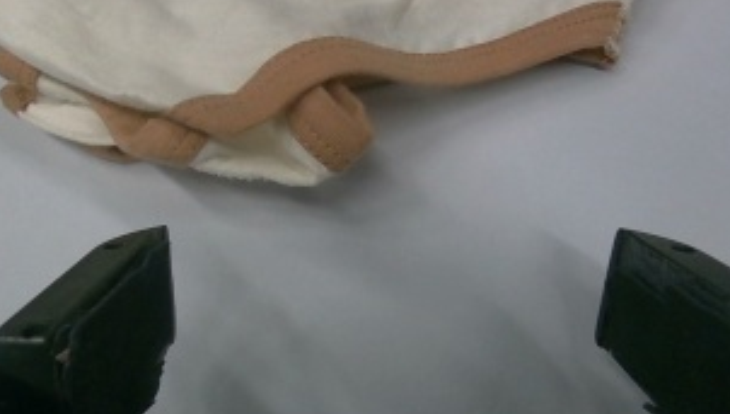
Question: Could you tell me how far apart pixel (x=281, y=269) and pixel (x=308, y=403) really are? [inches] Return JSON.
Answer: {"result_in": 1.2}

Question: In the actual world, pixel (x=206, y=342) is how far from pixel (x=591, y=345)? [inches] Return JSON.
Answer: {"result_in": 3.2}

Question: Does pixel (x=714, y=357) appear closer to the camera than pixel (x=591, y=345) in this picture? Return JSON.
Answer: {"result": true}

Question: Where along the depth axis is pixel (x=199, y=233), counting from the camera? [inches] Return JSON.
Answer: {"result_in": 4.9}

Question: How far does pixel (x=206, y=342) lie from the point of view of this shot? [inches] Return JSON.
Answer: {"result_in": 4.3}

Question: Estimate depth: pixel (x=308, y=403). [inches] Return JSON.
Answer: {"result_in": 4.1}

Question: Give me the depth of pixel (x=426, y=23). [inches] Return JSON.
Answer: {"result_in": 6.0}

